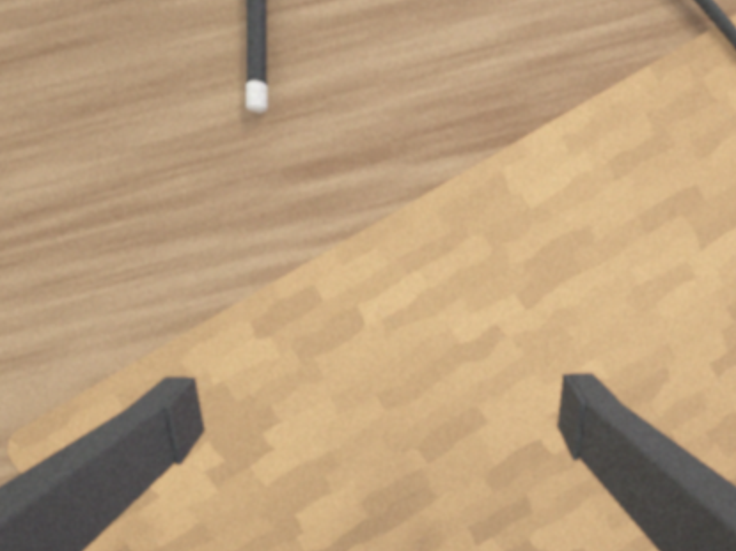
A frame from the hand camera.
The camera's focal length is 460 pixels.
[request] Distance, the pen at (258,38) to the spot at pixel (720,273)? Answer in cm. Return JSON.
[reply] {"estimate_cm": 21.7}
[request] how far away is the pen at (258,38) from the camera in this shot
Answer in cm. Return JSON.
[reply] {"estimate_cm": 18.5}
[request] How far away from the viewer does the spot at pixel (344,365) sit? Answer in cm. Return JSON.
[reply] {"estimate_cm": 19.6}
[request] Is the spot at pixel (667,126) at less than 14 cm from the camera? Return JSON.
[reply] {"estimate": false}
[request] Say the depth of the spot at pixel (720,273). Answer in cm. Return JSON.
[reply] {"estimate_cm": 18.6}
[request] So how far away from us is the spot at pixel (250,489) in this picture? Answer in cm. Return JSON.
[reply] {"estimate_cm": 20.1}
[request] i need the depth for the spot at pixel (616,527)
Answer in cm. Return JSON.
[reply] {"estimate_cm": 19.5}
